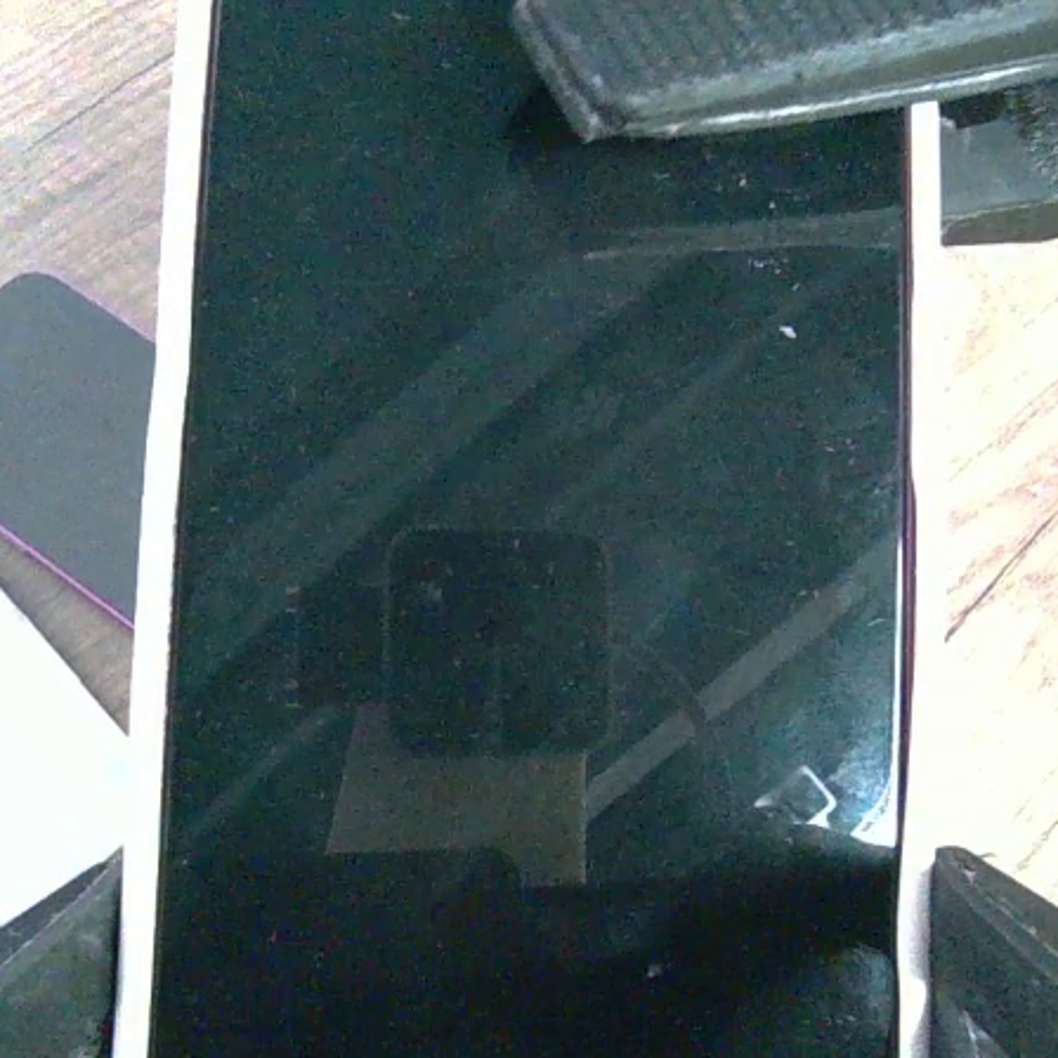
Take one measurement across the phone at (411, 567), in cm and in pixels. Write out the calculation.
Real size ~ 6.9 cm
Edges: (142, 563), (903, 576)
Apparent size = sqrt((903 - 142)**2 + (576 - 563)**2) = 761 px
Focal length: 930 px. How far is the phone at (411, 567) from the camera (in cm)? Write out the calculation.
Depth = focal length * real size / apparent size = 930 * 6.9 / 761 = 8.4 cm
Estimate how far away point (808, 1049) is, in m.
0.09
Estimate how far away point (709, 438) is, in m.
0.09
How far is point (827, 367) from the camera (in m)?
0.09
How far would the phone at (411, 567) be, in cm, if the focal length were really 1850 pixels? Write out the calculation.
Depth = focal length * real size / apparent size = 1850 * 6.9 / 761 = 16.8 cm
